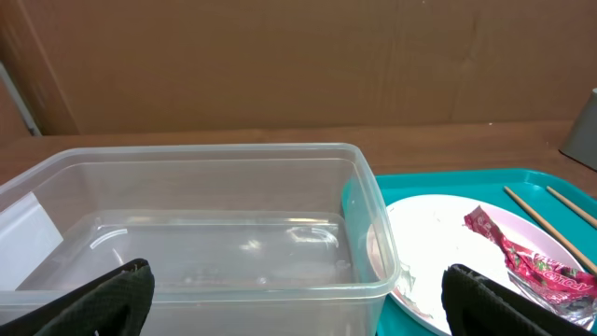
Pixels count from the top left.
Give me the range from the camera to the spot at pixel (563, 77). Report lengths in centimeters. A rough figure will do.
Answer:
It's about 57 centimeters away.
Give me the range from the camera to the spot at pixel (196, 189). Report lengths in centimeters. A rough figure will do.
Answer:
It's about 33 centimeters away.
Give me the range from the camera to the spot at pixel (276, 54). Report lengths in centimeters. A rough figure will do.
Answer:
It's about 54 centimeters away.
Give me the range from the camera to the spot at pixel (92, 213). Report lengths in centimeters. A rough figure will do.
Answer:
It's about 34 centimeters away.
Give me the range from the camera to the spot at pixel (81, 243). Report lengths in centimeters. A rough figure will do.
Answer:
It's about 32 centimeters away.
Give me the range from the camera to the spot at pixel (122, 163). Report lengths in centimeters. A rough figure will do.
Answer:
It's about 31 centimeters away.
